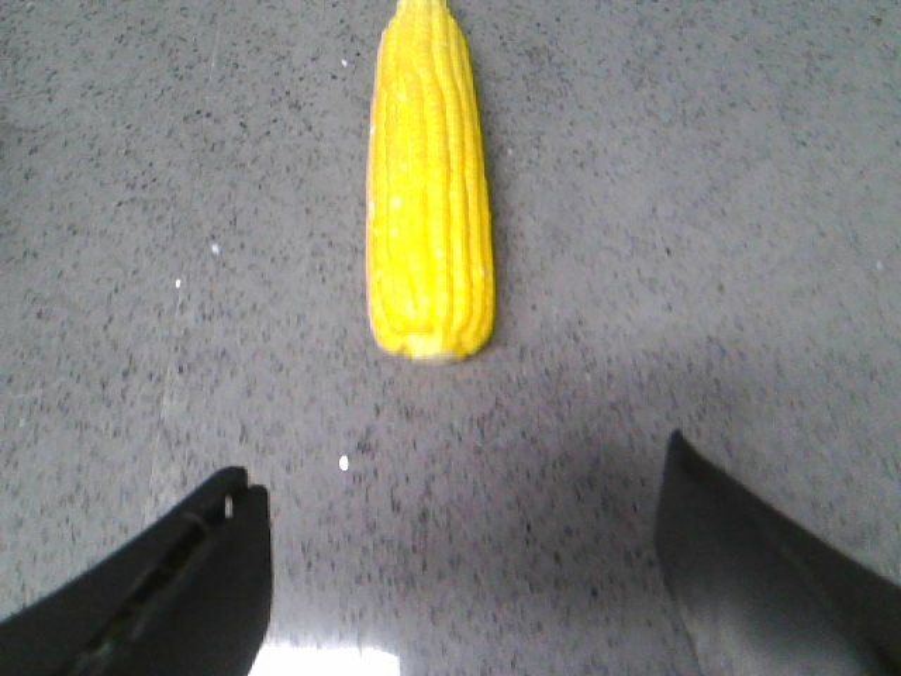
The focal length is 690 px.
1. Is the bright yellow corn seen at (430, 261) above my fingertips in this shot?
yes
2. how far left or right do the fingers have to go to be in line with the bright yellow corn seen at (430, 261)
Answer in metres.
0.010 metres left
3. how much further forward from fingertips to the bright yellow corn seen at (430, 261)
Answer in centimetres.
15.4 centimetres
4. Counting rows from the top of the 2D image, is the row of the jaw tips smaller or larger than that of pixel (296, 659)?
smaller
